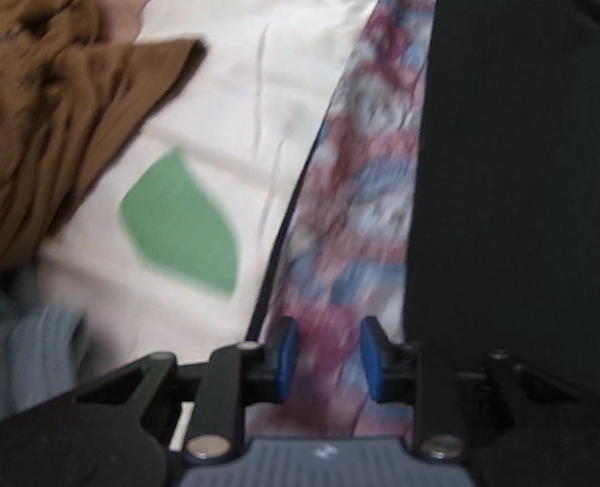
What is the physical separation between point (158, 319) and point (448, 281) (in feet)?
0.41

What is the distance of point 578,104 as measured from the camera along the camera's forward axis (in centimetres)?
19.2

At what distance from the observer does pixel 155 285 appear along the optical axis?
0.17 m

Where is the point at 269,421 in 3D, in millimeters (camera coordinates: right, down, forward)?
(-13, 71, 150)

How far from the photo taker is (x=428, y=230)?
17.4 cm

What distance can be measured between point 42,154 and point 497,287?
0.782 ft

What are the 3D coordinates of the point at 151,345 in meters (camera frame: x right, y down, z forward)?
(-0.065, 0.044, 0.162)

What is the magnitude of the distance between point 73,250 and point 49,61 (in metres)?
0.13

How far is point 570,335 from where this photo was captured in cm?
14.7

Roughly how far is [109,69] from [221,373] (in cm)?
20.9

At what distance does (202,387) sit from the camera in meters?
0.08

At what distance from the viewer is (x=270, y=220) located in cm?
18.0

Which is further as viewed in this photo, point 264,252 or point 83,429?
point 264,252

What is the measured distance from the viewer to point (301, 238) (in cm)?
17.5

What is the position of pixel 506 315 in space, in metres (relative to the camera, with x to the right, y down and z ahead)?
(0.088, 0.031, 0.154)

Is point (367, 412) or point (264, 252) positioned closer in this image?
point (367, 412)

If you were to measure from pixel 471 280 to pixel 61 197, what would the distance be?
8.12 inches

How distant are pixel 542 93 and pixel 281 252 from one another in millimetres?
179

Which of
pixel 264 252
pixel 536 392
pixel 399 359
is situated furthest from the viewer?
pixel 264 252

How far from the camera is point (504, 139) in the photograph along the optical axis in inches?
7.35

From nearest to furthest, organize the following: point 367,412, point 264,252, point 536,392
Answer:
point 536,392, point 367,412, point 264,252

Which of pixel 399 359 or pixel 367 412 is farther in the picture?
pixel 367 412

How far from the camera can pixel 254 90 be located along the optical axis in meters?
0.21
